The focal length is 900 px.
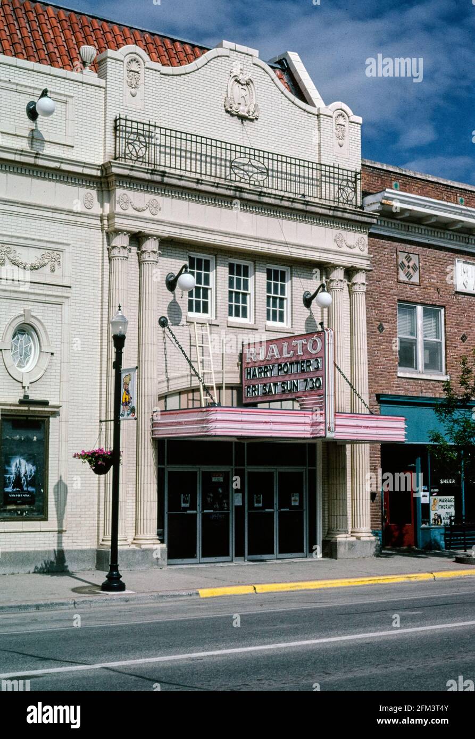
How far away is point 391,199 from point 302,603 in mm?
13468

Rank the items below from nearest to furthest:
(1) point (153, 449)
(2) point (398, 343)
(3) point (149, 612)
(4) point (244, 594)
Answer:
(3) point (149, 612) < (4) point (244, 594) < (1) point (153, 449) < (2) point (398, 343)

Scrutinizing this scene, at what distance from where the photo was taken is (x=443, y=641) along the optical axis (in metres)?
10.5

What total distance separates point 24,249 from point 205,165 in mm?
5280

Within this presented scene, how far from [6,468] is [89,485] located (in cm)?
195

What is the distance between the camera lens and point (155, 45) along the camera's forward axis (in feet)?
78.3

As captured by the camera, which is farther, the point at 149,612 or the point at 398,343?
the point at 398,343

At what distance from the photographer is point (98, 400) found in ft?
65.5

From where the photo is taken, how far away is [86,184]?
793 inches

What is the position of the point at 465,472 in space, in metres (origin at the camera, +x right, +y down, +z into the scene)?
(5.87, 2.66, 23.25)

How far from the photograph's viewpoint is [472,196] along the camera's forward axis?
28.3 metres

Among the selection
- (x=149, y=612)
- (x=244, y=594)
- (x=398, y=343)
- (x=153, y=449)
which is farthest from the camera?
(x=398, y=343)

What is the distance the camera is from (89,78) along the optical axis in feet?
66.4

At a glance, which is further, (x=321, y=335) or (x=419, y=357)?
(x=419, y=357)

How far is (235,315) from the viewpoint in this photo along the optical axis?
2230 cm

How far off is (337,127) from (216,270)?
19.4 feet

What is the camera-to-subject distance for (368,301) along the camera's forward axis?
24859mm

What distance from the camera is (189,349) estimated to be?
69.8 feet

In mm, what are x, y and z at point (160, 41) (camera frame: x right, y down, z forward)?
(-2056, -8742, 24109)

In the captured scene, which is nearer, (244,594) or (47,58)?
(244,594)

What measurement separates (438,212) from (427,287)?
85.0 inches

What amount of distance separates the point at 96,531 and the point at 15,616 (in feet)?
19.3

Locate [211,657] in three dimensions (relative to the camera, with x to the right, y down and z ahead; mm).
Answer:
(-270, 3050, 9578)
